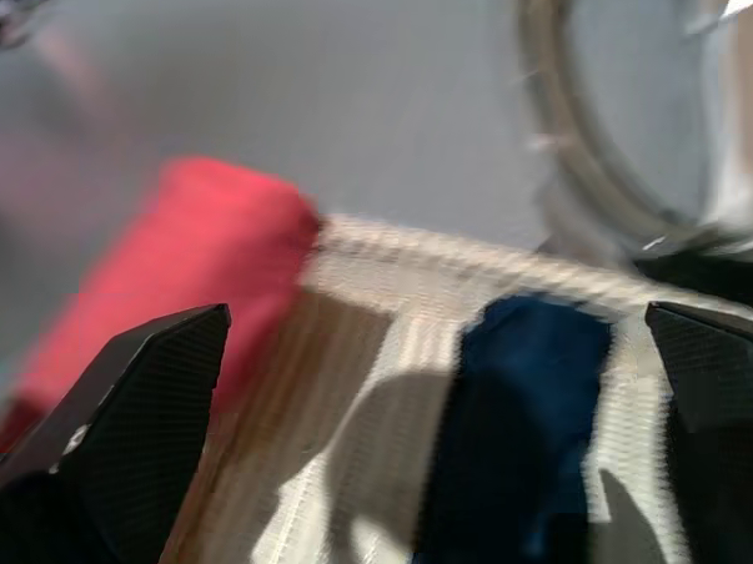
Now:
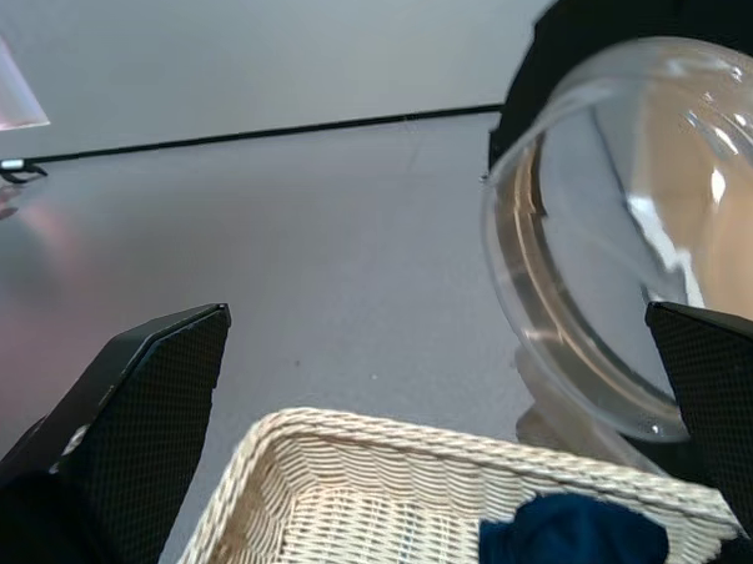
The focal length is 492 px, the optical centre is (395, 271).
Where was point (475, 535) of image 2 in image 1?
[458, 334]
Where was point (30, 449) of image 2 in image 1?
on the gripper
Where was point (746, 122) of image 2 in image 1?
out of view
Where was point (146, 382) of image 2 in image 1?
on the gripper
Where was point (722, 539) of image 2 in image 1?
hidden
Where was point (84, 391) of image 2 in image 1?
on the gripper
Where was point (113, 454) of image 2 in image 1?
on the gripper
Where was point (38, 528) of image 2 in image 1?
on the gripper
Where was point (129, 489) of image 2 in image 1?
on the gripper
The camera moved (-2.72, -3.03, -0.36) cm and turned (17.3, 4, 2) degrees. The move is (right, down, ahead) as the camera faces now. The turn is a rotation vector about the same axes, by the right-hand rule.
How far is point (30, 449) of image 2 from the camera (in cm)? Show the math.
Same point in image 1: it moves with the camera, so can't triangulate
Depth ≈ 5.9 cm
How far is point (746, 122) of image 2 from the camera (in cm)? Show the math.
Same point in image 1: out of view, so can't triangulate
Depth ≈ 25.5 cm
